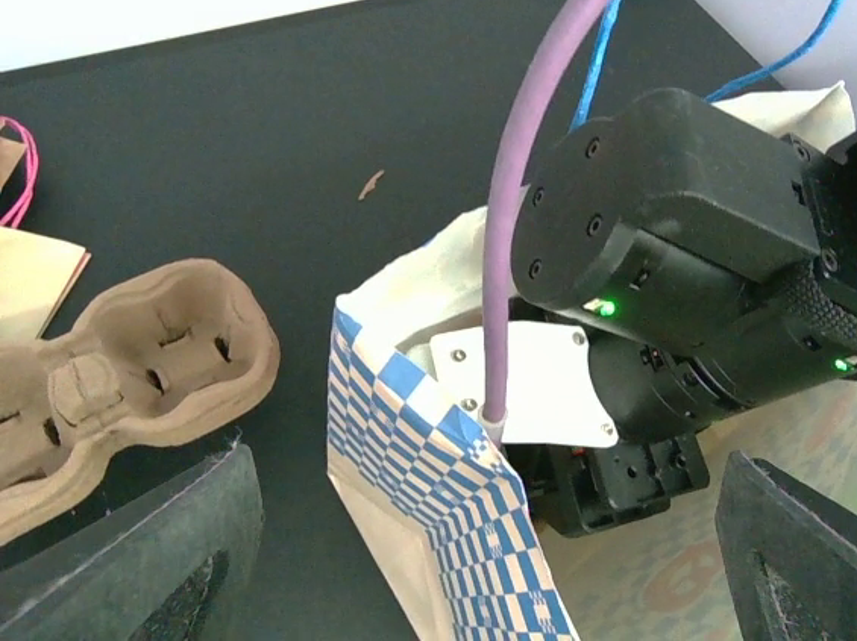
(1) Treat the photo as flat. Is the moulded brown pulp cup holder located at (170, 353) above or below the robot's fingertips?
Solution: above
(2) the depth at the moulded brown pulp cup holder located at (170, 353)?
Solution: approx. 39.9 centimetres
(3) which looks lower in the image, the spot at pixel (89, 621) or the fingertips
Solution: the spot at pixel (89, 621)
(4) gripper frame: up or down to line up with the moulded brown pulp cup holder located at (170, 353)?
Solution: down
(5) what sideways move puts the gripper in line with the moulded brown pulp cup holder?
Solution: left by 21.8 centimetres
